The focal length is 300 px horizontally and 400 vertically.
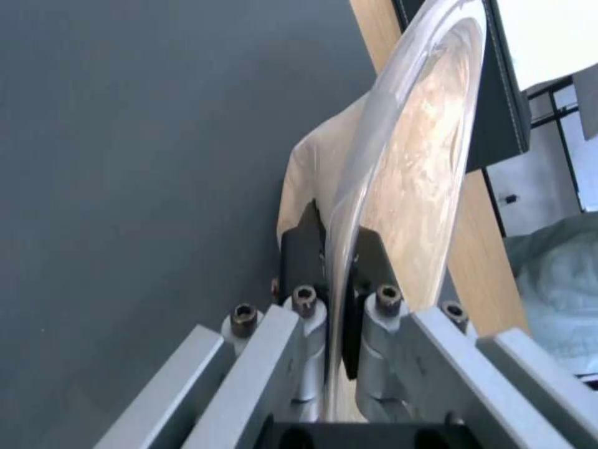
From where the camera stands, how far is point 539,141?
2.191 m

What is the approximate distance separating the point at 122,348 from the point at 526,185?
2.917m

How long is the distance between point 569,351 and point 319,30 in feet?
3.864

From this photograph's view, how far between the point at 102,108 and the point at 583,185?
9.140ft

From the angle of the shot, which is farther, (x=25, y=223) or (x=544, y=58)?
(x=544, y=58)

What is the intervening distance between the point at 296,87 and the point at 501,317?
47.1 cm

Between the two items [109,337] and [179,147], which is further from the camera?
[179,147]

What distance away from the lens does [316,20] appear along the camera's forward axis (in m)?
0.246

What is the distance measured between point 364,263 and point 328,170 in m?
0.044

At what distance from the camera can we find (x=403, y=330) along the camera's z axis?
87mm

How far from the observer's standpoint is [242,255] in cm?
16.5

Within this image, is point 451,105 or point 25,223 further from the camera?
point 451,105

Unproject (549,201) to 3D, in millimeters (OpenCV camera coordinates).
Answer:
(1934, -146, 2304)

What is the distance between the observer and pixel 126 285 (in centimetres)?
12.6

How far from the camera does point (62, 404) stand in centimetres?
10.7

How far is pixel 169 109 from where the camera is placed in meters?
0.149

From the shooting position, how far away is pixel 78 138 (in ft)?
0.399

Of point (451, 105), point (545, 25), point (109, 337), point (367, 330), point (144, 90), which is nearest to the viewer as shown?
point (367, 330)

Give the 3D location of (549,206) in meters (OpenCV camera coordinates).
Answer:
(1.943, -0.118, 2.315)

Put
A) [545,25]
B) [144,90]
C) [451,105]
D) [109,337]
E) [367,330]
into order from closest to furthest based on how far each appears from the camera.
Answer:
[367,330] → [109,337] → [144,90] → [451,105] → [545,25]

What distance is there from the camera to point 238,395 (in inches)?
2.54

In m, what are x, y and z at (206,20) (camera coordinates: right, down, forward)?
(-0.052, -0.089, 0.172)

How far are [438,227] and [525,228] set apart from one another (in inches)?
114.14
